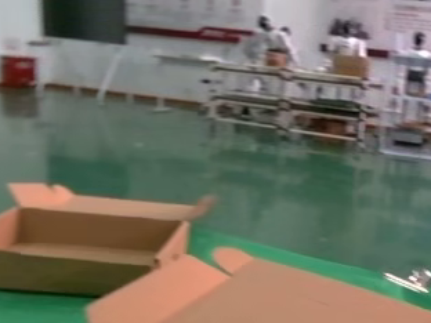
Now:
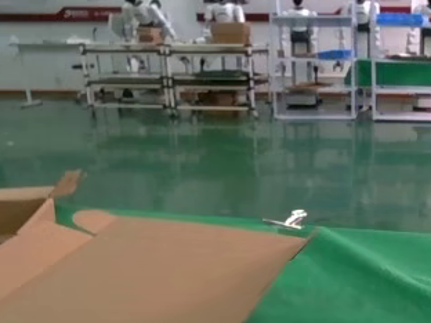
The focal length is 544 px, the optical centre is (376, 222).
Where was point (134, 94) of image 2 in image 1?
[252, 112]
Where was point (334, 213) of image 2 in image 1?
[425, 255]
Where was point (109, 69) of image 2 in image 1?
[234, 87]
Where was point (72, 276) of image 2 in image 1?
[208, 320]
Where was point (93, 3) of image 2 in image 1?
[229, 25]
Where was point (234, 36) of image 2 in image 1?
[353, 69]
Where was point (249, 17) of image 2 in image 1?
[370, 52]
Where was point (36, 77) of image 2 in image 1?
[169, 87]
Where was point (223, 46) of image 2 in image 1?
[341, 77]
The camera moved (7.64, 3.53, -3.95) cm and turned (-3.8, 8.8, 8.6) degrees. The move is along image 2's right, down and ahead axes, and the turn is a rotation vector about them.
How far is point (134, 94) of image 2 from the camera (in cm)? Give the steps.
In image 1: (252, 112)
Lens distortion: small
Corrected for the turn = (252, 112) rotated by (3.8, -8.8, -8.6) degrees = (138, 95)
Disparity in x = 138 - 134 = 4 px, too small to triangulate
Estimated depth ≈ 574.3 cm
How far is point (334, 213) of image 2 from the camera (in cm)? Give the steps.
In image 1: (425, 255)
Lens distortion: small
Corrected for the turn = (425, 255) rotated by (3.8, -8.8, -8.6) degrees = (343, 218)
Disparity in x = 343 - 334 = 9 px, too small to triangulate
Estimated depth ≈ 285.8 cm
